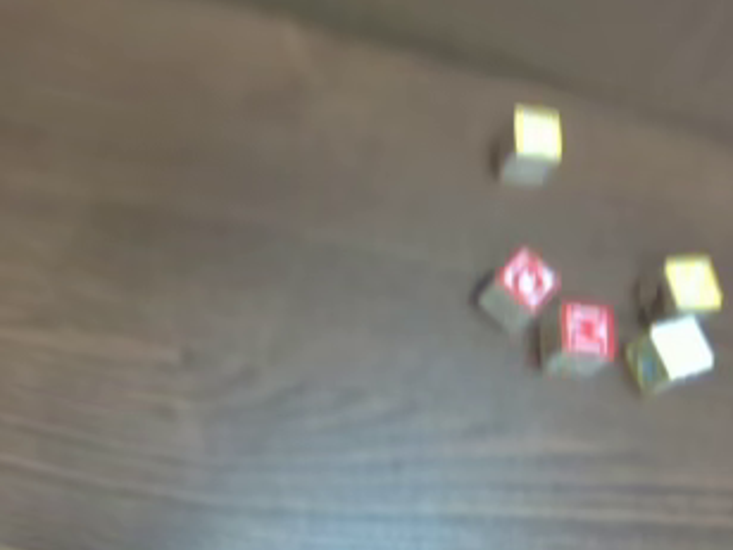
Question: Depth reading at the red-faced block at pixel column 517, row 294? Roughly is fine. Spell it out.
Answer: Forty-three centimetres

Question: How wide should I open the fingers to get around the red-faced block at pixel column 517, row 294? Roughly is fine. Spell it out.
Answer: Four centimetres

